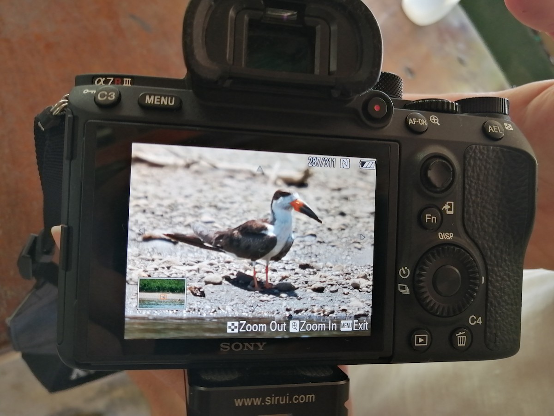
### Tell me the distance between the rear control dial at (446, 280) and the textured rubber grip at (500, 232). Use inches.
0.8

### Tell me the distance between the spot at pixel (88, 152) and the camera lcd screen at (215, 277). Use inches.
1.7

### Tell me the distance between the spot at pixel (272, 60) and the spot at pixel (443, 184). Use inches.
2.1

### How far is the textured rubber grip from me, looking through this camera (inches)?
6.4

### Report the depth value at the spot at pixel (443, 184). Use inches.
6.2

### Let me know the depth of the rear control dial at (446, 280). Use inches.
6.2

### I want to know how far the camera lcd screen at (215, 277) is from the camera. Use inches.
5.8

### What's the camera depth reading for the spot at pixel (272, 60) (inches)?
5.9

